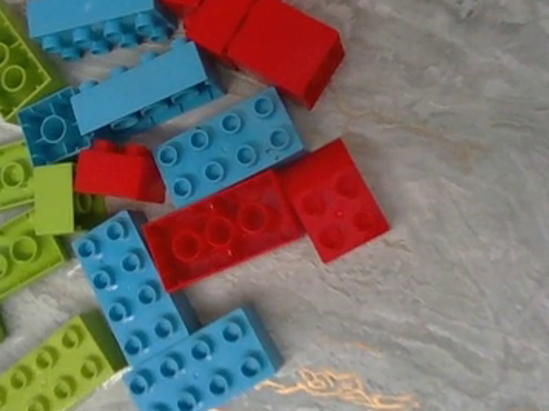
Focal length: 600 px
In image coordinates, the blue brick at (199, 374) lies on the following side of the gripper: left.
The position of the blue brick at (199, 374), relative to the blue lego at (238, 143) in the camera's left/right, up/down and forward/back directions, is 1.6 cm to the left, 9.9 cm down and 0.9 cm back.
